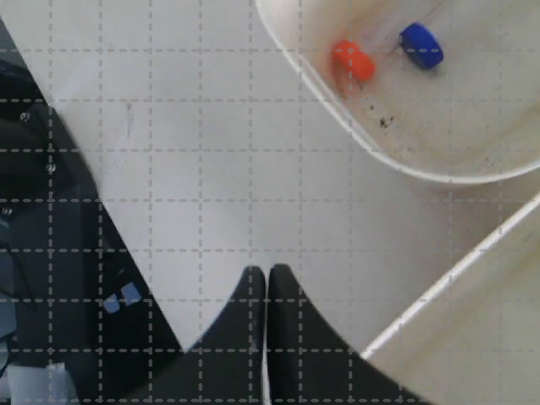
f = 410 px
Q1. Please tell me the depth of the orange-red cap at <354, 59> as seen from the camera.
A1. Close to 31.4 cm.

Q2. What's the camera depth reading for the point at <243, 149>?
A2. I'd estimate 36.4 cm.

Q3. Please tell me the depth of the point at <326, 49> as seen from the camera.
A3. Roughly 32.1 cm.

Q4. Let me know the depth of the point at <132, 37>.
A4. I'd estimate 43.2 cm.

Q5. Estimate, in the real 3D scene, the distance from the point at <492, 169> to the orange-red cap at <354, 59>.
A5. Estimated: 12.6 cm.

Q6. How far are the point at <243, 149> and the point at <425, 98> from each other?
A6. I get 15.2 cm.

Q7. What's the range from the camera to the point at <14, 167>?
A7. Maybe 36.7 cm.

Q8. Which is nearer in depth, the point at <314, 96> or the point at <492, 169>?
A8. That's the point at <492, 169>.

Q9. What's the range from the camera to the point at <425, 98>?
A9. About 30.9 cm.

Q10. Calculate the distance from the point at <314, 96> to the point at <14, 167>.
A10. Straight line: 26.7 cm.

